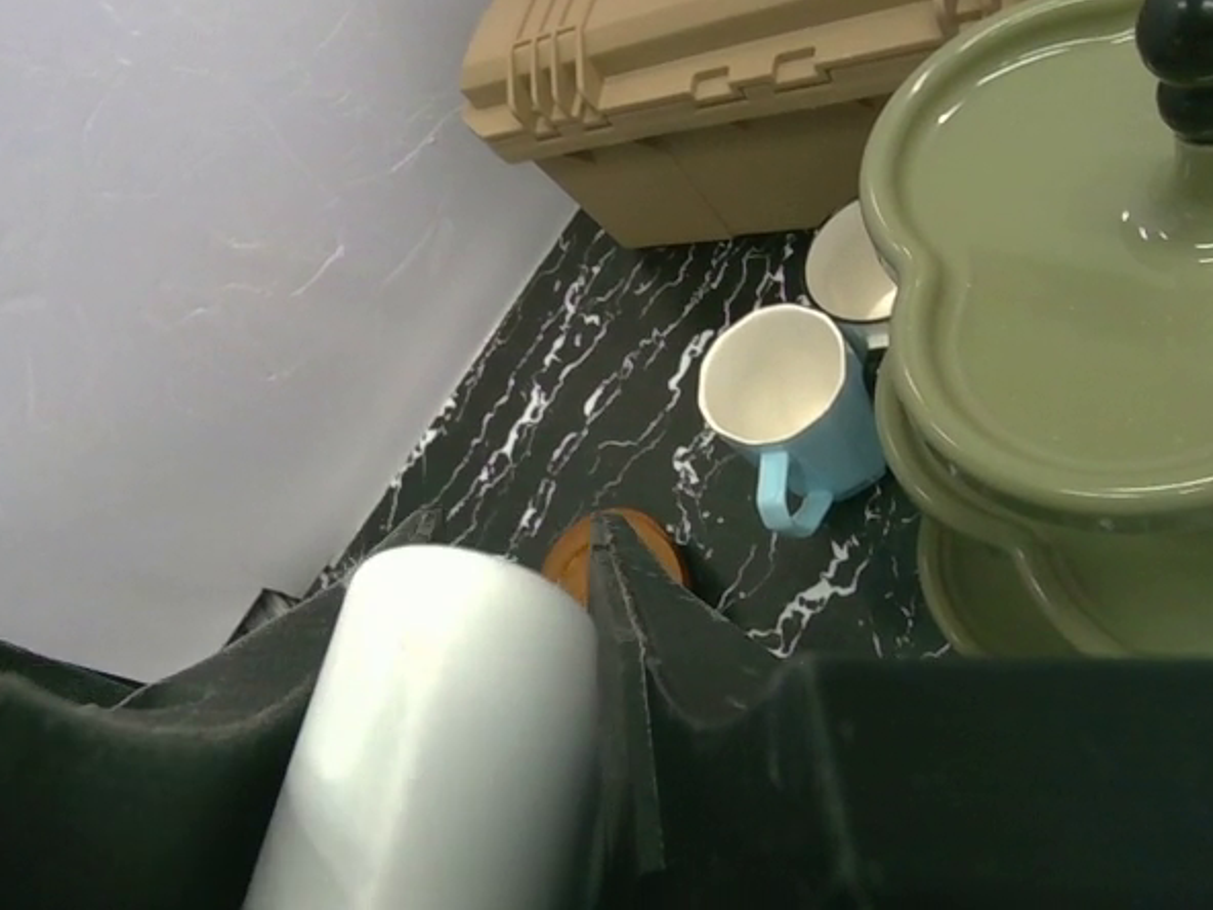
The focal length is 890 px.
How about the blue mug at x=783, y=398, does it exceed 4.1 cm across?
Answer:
yes
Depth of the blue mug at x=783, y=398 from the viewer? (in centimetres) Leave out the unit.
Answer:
45
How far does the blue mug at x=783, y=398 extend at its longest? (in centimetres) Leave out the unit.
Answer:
11
